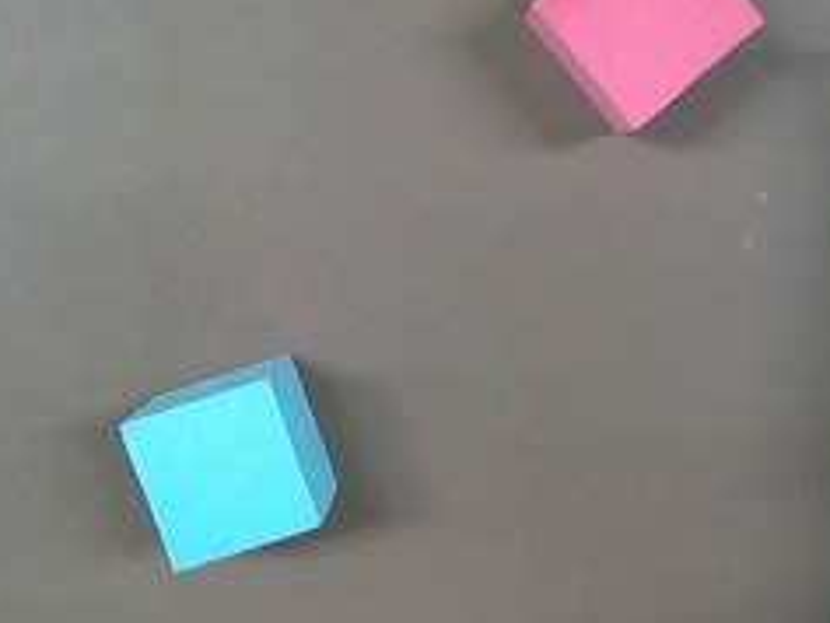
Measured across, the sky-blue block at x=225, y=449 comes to 0.07 meters.
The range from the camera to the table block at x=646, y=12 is 0.48 meters.
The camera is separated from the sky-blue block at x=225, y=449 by 0.49 meters.
